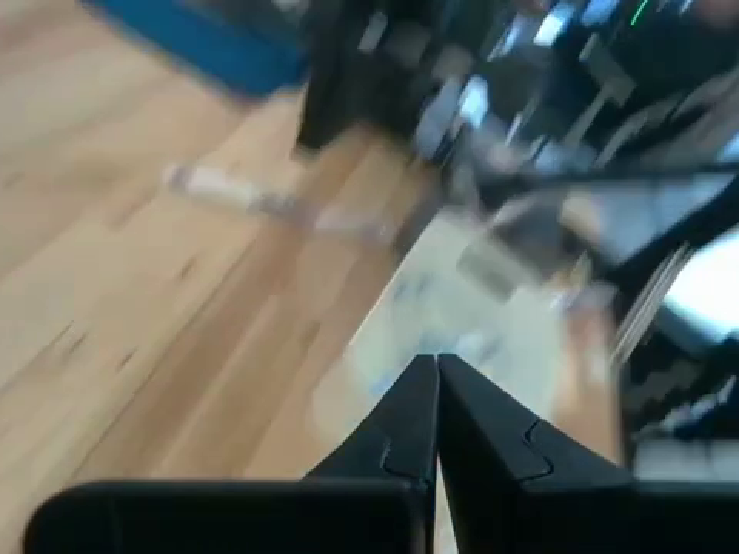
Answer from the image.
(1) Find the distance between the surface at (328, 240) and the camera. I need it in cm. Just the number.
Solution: 44.5
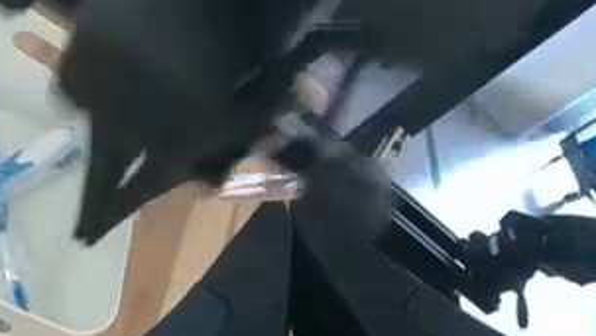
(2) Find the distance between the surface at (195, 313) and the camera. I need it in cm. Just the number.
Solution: 6.7
